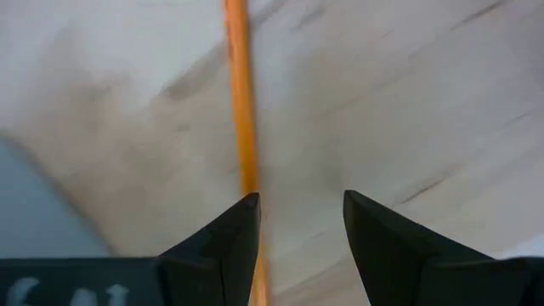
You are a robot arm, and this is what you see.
i need the depth for the spot at <349, 116>
Answer in cm. A rough figure will do. Format: JSON
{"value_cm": 11}
Quick one: depth of the spot at <240, 156>, in cm? A rough figure will do. Format: JSON
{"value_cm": 12}
What's the depth to the spot at <47, 39>, in cm? A rough figure will do. Format: JSON
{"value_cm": 11}
How much distance separates the camera from the spot at <65, 74>, in cm? A rough figure will do. Format: JSON
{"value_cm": 12}
Compute the norm of the vector from the spot at <301, 189> to the spot at <47, 39>. Answer in cm. A rough figure will do. Format: JSON
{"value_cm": 12}
From the camera, how far is the spot at <231, 184>, in cm? A rough figure will do. Format: JSON
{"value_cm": 12}
